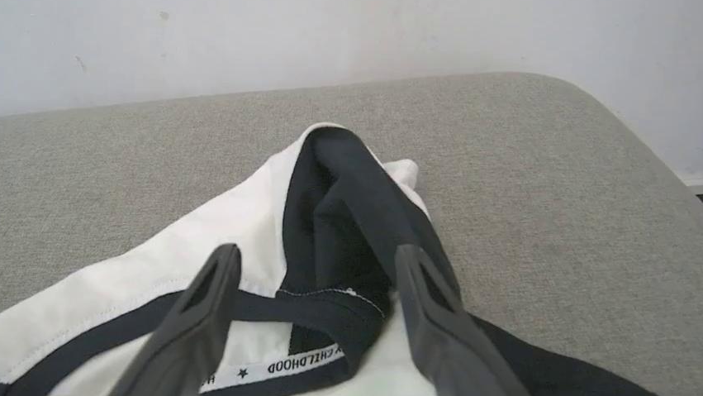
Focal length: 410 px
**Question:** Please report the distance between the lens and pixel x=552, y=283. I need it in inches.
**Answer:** approx. 9.3in

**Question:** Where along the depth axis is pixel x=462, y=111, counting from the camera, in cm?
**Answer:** approx. 37.5cm

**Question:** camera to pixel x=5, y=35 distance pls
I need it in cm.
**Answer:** approx. 45.2cm

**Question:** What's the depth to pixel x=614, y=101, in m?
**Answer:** approx. 0.621m

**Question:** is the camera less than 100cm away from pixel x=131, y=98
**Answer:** yep

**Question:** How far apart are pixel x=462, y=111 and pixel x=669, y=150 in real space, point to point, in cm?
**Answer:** approx. 54.7cm

